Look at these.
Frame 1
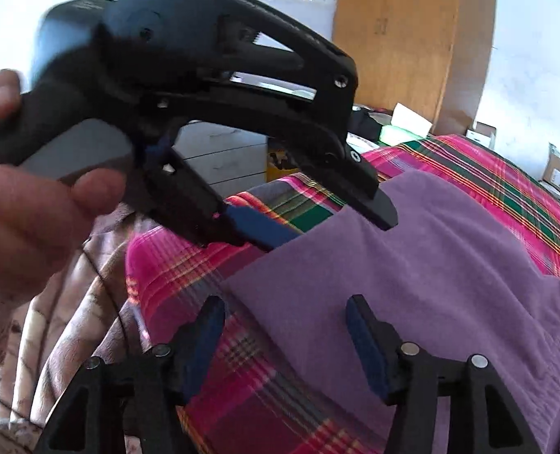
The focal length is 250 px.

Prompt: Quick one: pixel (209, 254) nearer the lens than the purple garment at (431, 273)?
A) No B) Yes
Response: A

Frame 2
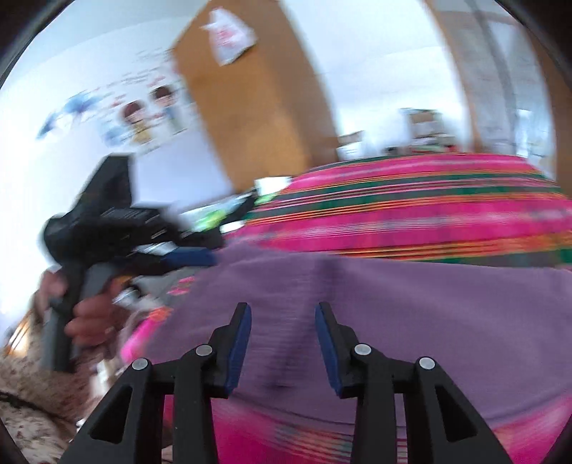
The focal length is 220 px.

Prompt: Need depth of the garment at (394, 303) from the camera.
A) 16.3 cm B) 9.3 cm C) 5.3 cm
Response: A

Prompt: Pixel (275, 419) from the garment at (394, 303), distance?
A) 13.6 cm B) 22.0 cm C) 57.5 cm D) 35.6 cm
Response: A

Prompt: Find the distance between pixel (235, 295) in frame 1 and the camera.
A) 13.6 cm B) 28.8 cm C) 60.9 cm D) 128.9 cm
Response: A

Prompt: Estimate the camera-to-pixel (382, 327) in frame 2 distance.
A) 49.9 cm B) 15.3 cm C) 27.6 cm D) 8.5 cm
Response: B

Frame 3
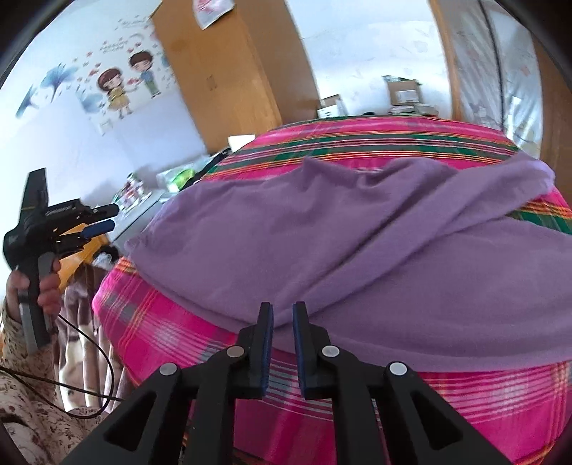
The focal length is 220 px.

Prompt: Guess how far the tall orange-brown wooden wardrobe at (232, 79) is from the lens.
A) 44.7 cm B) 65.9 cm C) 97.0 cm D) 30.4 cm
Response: C

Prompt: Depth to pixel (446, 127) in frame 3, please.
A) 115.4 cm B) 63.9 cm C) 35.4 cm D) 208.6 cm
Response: C

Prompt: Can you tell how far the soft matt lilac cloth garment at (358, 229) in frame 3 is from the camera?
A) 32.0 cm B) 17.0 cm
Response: B

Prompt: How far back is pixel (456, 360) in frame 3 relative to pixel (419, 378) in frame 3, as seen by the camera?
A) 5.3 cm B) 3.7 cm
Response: B

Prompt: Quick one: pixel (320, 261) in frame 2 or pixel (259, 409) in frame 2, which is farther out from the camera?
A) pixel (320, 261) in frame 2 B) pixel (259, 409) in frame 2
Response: A

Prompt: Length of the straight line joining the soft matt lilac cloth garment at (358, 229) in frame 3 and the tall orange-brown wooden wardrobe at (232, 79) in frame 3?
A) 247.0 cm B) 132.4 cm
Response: B

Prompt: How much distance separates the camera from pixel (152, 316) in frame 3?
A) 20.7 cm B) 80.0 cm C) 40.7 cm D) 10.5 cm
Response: A

